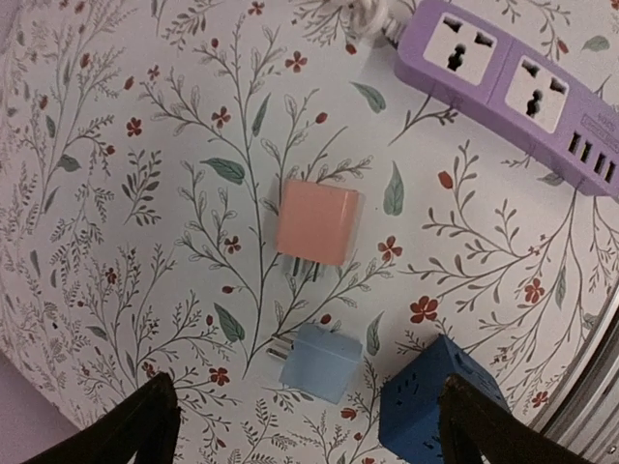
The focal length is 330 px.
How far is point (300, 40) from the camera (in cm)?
19.2
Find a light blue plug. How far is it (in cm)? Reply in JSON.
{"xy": [320, 361], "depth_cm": 19.0}
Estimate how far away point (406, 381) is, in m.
0.184
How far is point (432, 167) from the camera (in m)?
0.186
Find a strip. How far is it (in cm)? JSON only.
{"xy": [513, 80], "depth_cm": 14.1}
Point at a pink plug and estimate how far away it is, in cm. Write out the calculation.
Location: (319, 223)
Edges: (308, 260), (323, 186)
Apparent size = √((323 − 308)² + (260 − 186)²) = 76 px
Physical size ≈ 4.1 cm
Depth = focal length × physical size / apparent size = 330 × 4.1 / 76 = 17.8 cm
